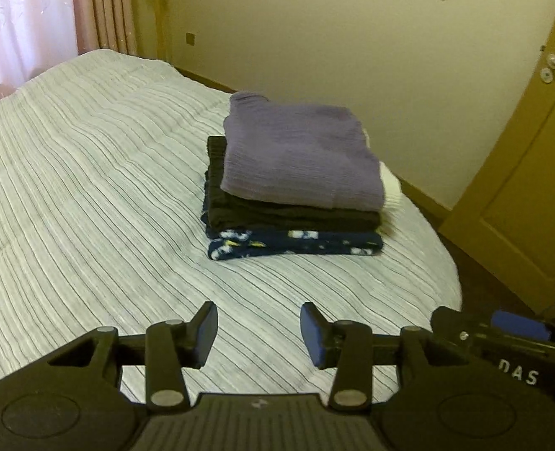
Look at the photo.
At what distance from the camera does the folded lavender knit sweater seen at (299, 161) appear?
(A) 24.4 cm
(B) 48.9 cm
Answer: B
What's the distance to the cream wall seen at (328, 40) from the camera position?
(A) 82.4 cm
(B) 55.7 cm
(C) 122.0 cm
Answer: C
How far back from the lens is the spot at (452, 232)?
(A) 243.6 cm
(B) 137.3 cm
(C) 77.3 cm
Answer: B
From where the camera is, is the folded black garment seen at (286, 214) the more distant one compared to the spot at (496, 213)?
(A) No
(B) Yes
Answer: A
